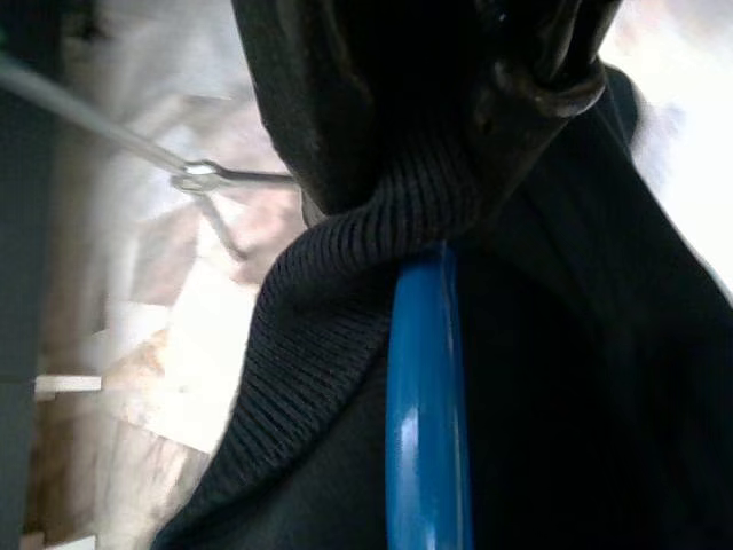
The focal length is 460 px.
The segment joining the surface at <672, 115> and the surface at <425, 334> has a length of 81.4 centimeters.
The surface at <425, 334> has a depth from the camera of 6.9 centimeters.
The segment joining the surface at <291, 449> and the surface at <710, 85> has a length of 85.7 centimeters.
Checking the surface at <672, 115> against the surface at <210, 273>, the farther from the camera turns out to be the surface at <210, 273>.
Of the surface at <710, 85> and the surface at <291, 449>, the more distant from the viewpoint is the surface at <710, 85>.
